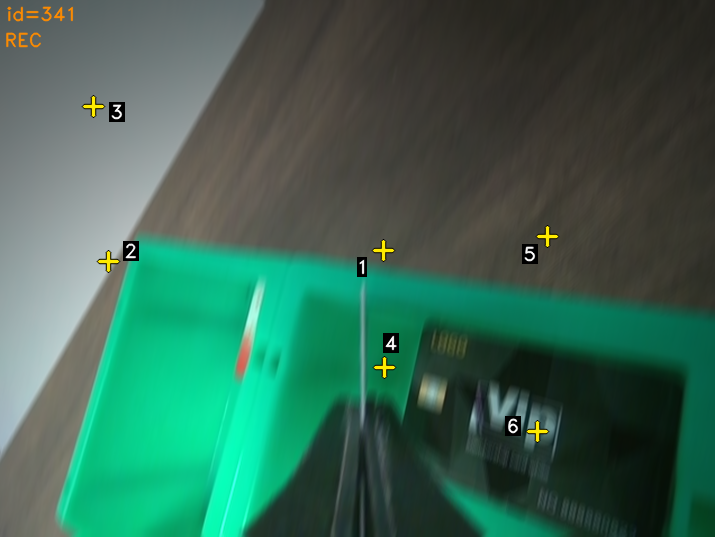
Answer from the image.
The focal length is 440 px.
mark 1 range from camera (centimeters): 22.6
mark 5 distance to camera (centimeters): 17.6
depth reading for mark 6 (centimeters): 14.8
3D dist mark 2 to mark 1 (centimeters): 31.4
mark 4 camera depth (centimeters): 16.9
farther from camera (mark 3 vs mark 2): mark 2
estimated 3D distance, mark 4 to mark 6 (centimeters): 5.8
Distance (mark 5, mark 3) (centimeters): 34.1
